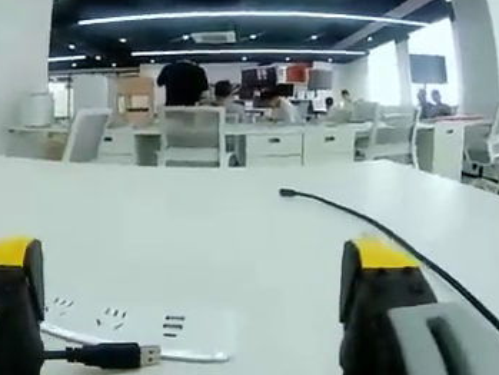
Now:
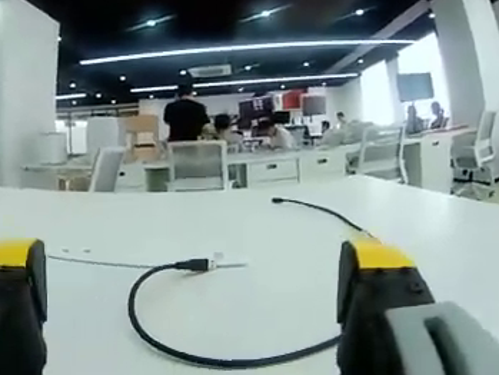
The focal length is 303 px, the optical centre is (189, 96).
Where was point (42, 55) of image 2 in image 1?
[35, 13]
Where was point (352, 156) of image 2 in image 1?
[359, 136]
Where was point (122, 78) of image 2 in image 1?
[122, 40]
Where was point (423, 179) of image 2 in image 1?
[435, 169]
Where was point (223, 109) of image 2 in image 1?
[225, 77]
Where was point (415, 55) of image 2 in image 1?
[427, 38]
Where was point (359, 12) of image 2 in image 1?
out of view
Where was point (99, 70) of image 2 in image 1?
[98, 31]
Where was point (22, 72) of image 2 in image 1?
[10, 28]
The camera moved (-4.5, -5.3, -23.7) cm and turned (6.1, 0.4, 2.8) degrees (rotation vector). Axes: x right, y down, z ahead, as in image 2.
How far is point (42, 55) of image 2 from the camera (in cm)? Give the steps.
Match in image 1: (35, 13)
Lens distortion: too large to triangulate
Estimated depth ≈ 314.2 cm
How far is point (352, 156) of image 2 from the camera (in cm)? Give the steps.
Match in image 1: (359, 136)
Lens distortion: too large to triangulate
Estimated depth ≈ 229.1 cm
